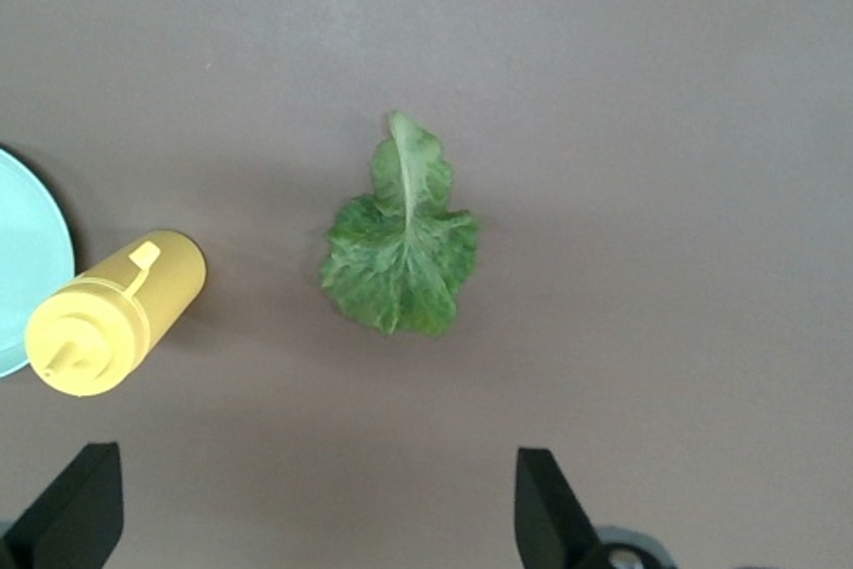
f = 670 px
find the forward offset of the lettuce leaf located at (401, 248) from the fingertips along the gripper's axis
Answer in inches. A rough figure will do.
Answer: 14
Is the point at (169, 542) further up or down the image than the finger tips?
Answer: Down
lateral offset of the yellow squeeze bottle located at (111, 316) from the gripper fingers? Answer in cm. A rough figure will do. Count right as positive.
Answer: -13
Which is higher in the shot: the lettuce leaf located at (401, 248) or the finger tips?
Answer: The lettuce leaf located at (401, 248)
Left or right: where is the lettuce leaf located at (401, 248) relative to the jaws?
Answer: right
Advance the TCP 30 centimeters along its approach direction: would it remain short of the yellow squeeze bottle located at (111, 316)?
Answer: No
